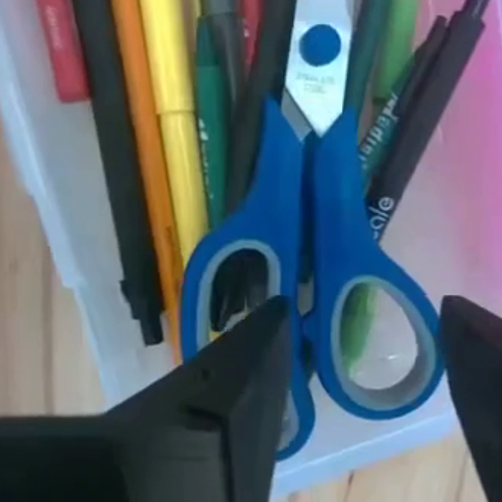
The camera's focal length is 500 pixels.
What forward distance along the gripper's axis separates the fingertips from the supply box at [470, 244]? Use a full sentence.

The approach-axis offset between the TCP and the supply box at [470, 244] is 6.7 cm.

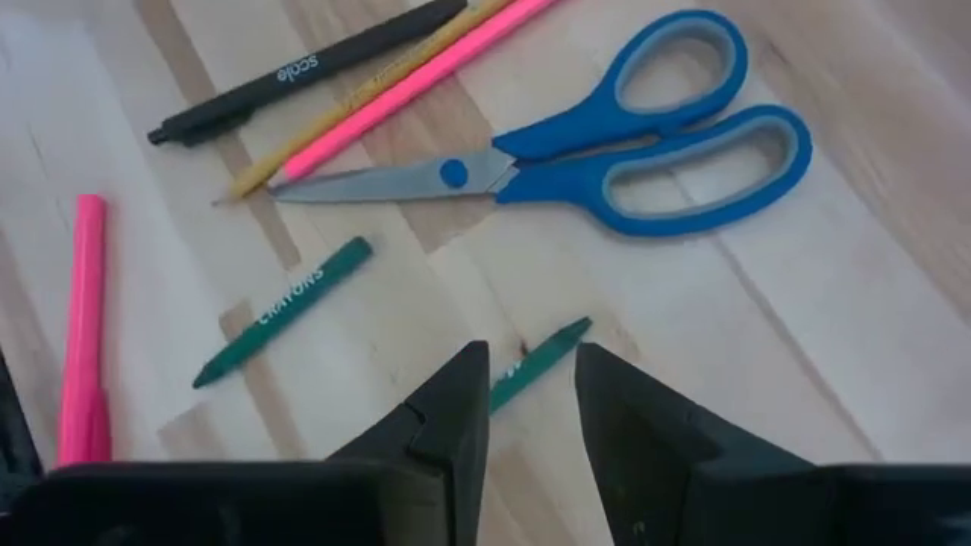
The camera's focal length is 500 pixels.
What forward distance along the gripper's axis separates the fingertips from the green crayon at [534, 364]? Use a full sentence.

The approach-axis offset between the TCP and the green crayon at [534, 364] is 5.3 cm.

